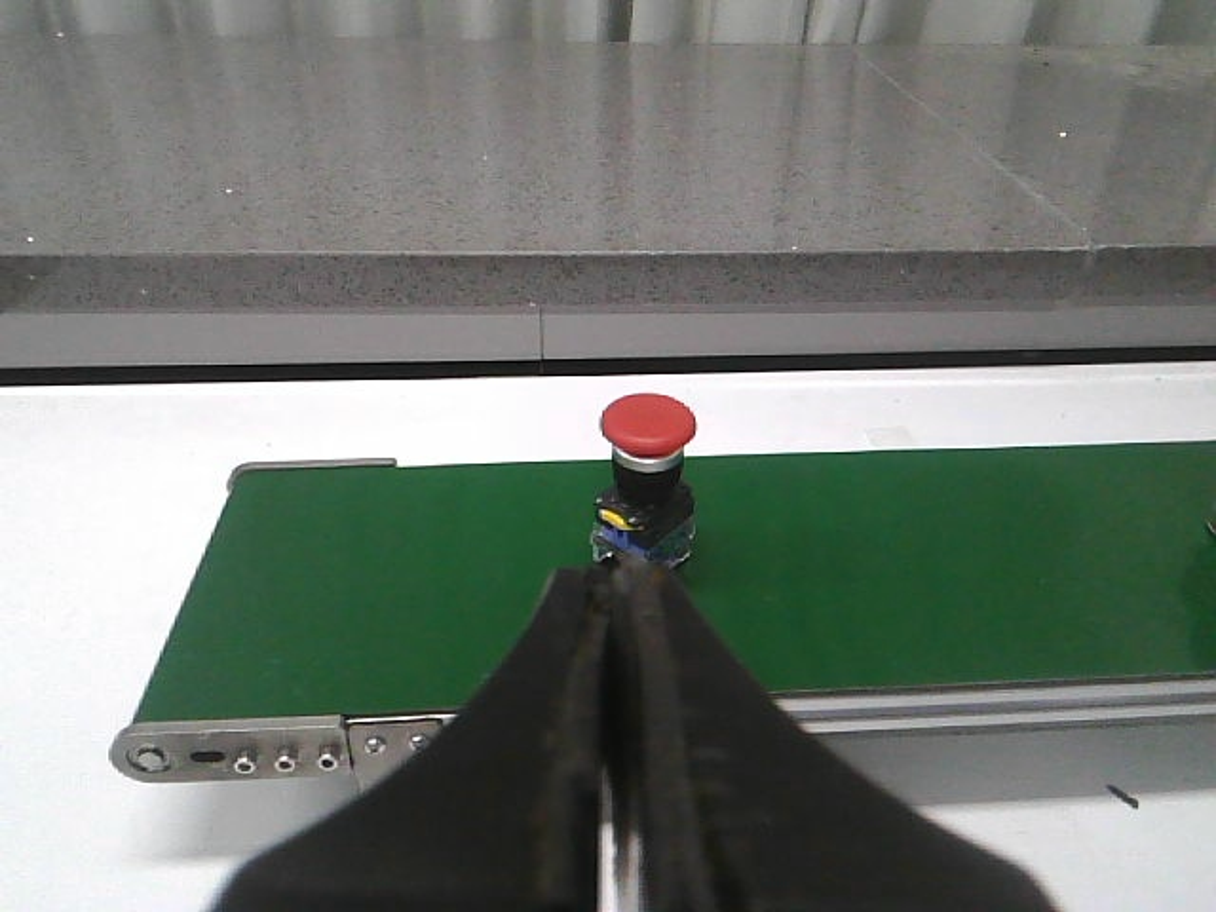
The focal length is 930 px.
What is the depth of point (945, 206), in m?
0.693
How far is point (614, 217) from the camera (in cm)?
66.8
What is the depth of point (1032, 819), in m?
0.381
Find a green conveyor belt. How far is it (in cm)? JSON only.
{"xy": [356, 589], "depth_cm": 39.0}
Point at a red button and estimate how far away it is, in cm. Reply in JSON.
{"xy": [648, 426], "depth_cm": 35.6}
